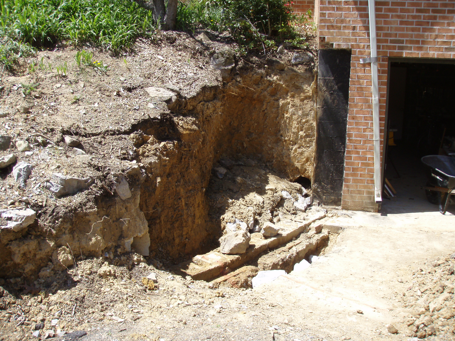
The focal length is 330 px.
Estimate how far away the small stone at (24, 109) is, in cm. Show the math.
Edges: (16, 108), (30, 108)
Actual size ≈ 16.0 cm
Size in pixels = 30 - 16 = 14 px
Distance from the camera = focal length * actual size / size in pixels = 330 * 16.0 / 14 = 377.1 cm
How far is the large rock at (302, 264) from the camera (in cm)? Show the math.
Edges: (293, 270), (308, 262)
Actual size ≈ 22.4 cm
Size in pixels = sqrt((308 - 293)^2 + (270 - 262)^2) = 17 px
Distance from the camera = focal length * actual size / size in pixels = 330 * 22.4 / 17 = 434.8 cm
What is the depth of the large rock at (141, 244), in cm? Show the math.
Edges: (146, 233), (146, 256)
Actual size ≈ 25.2 cm
Size in pixels = 256 - 233 = 23 px
Distance from the camera = focal length * actual size / size in pixels = 330 * 25.2 / 23 = 361.6 cm
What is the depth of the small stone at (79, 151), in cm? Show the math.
Edges: (72, 150), (85, 154)
Actual size ≈ 14.2 cm
Size in pixels = sqrt((85 - 72)^2 + (154 - 150)^2) = 14 px
Distance from the camera = focal length * actual size / size in pixels = 330 * 14.2 / 14 = 334.7 cm
